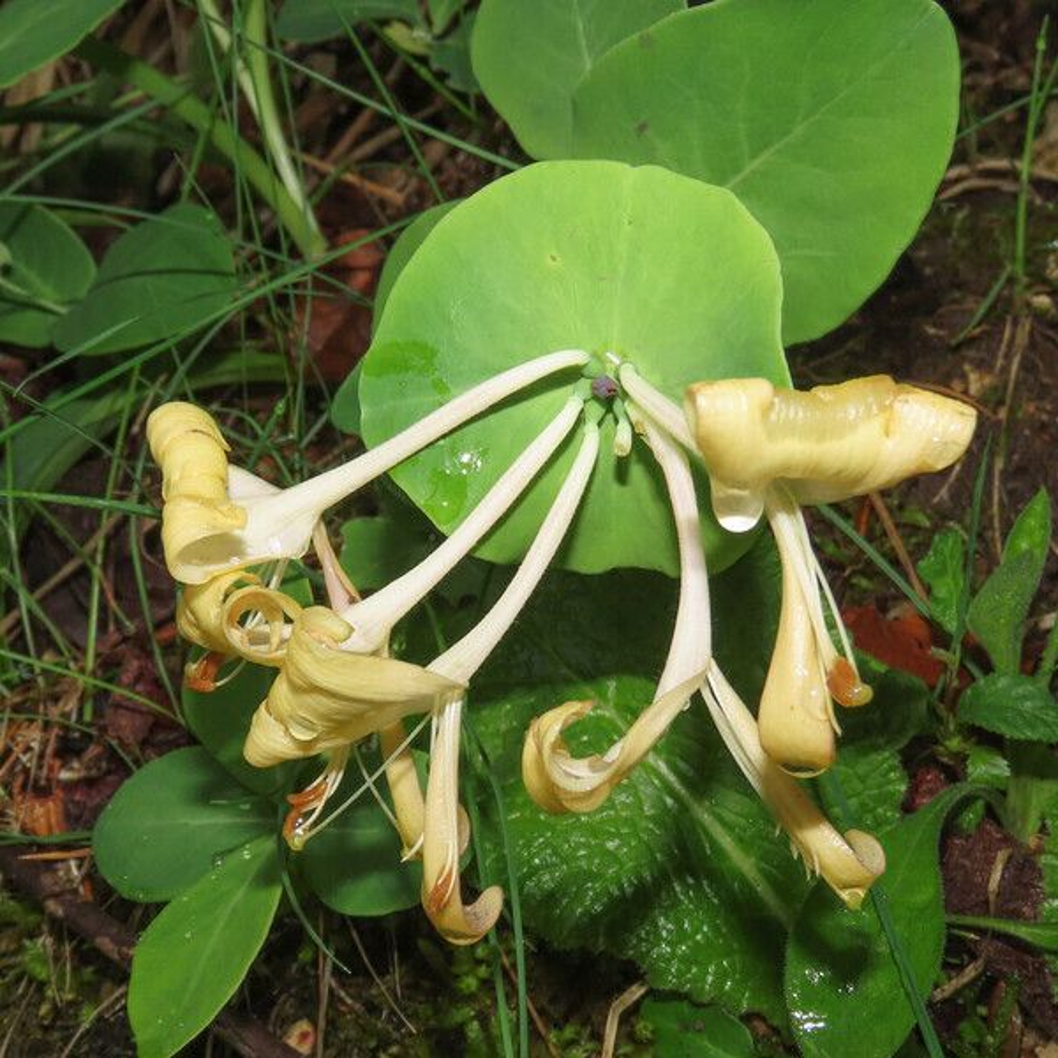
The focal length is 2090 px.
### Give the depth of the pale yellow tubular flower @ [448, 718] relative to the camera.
0.160 m

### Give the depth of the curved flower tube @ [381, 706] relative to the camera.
0.149 m

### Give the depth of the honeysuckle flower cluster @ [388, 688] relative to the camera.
0.146 m

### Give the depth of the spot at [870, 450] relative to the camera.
0.141 m

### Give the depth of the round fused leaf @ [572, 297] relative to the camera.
0.171 m

